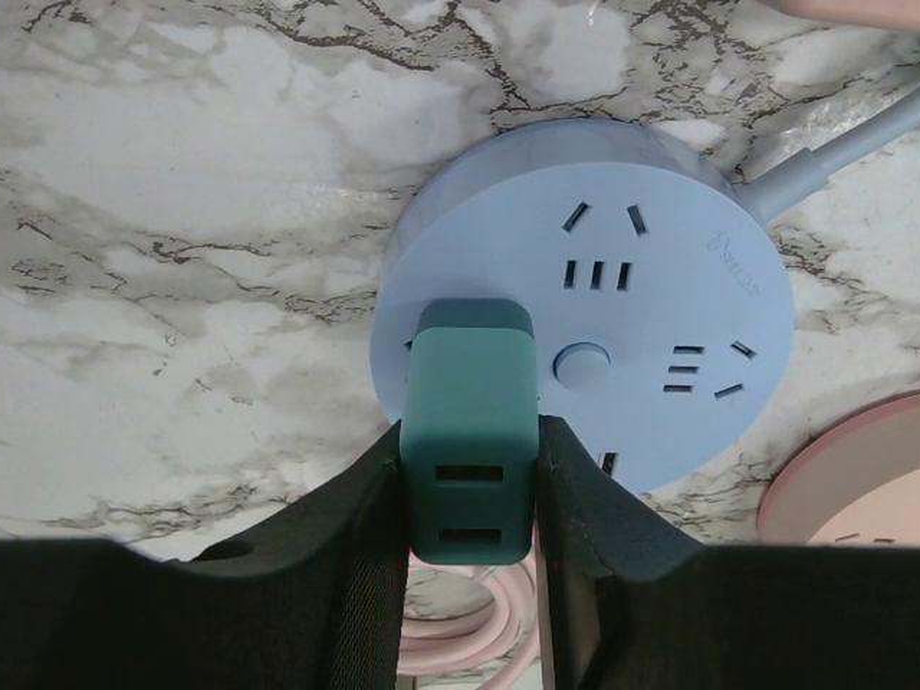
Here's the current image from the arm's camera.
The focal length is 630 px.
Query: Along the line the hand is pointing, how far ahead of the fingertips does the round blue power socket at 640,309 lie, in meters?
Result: 0.022 m
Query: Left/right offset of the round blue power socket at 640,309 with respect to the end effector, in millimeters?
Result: right: 39 mm
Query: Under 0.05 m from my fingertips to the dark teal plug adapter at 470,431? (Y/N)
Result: Y
